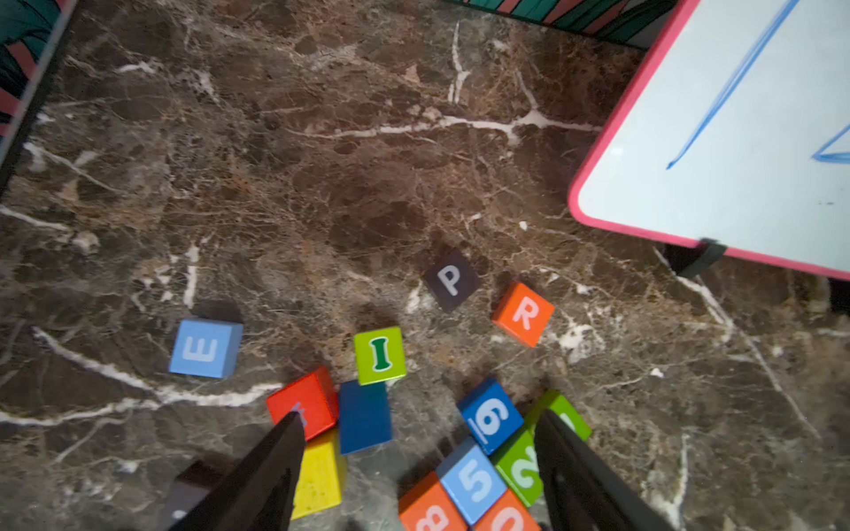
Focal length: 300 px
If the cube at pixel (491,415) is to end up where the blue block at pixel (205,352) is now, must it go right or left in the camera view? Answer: left
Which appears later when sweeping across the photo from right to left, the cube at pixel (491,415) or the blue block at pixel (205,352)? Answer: the blue block
